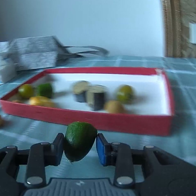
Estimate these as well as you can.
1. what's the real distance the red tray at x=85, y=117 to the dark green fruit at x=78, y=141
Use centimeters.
Approximately 9.5 cm.
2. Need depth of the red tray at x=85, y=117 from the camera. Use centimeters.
21.4 cm from the camera.
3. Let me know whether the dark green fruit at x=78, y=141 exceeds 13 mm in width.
yes
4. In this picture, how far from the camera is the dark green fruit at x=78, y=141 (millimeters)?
Maybe 119 mm.
